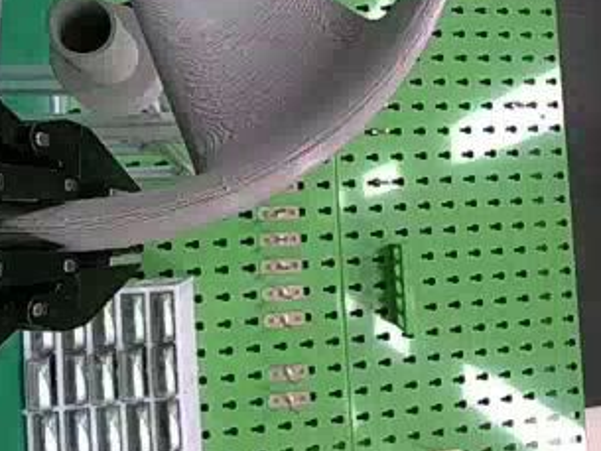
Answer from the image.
* **estimated depth of pixel x=310, y=245 (centimetres):** 80.8
* **lens-to-pixel x=286, y=235 distance (centimetres):** 80.4
* **nearer to lens (pixel x=432, y=174 / pixel x=600, y=50):** pixel x=432, y=174
* **pixel x=414, y=316 z distance from camera (centimetres):** 76.2
* **camera depth of pixel x=568, y=83 (centimetres):** 95.7
